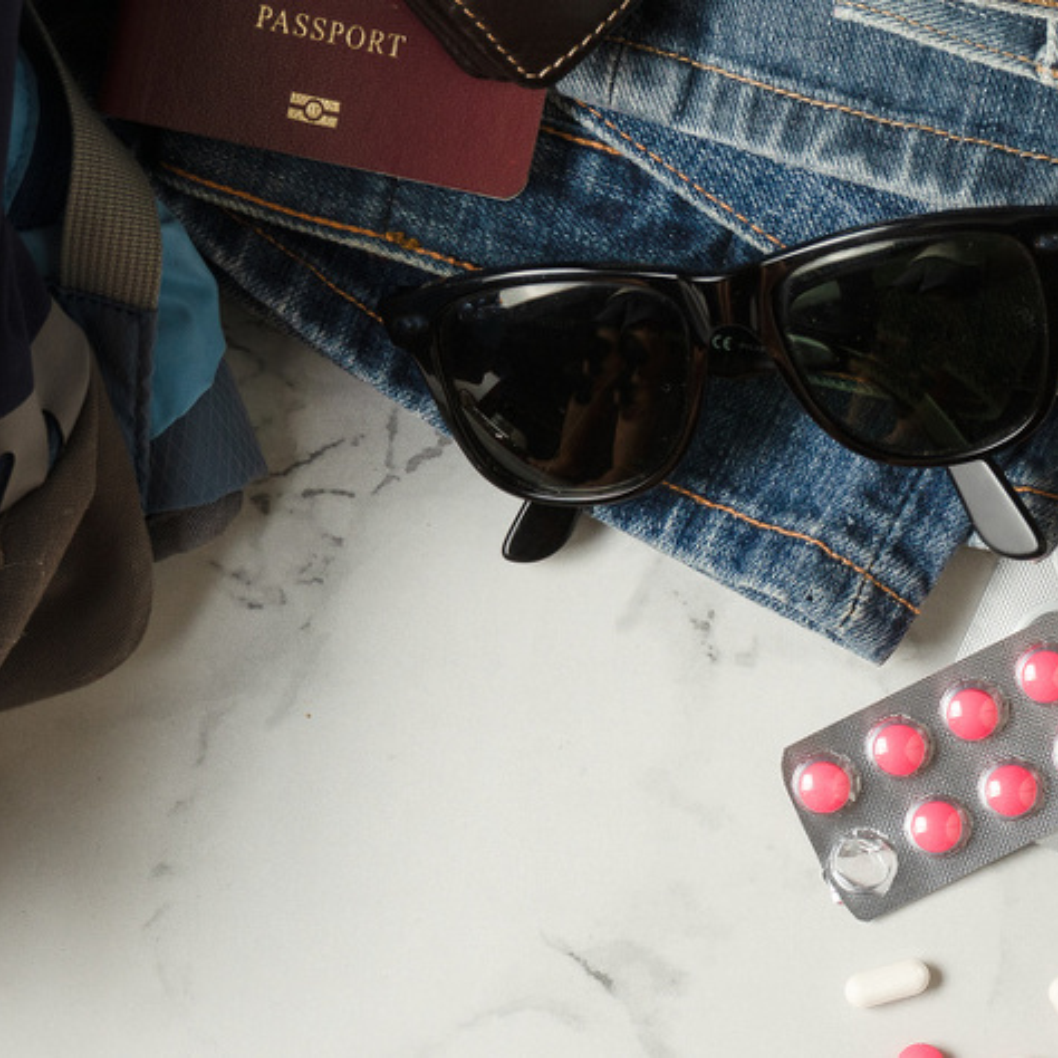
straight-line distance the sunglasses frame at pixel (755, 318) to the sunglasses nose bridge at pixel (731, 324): 0.5 centimeters
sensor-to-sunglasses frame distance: 40.5 centimeters
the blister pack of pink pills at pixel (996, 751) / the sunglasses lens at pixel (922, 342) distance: 9.3 centimeters
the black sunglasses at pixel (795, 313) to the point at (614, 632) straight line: 8.3 centimeters
